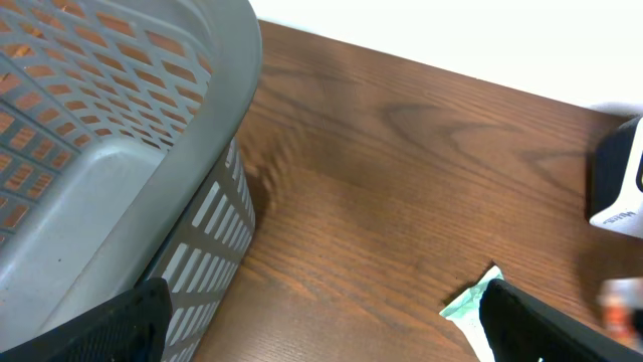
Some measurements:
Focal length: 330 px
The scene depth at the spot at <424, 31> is 43.5 cm.
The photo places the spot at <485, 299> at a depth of 9.5 cm.
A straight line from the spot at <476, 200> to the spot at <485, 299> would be 34.1 cm long.
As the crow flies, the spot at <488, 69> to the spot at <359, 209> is 27.5 cm.
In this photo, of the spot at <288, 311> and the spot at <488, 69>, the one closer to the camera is the spot at <288, 311>.
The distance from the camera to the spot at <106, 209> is 38.4 cm.
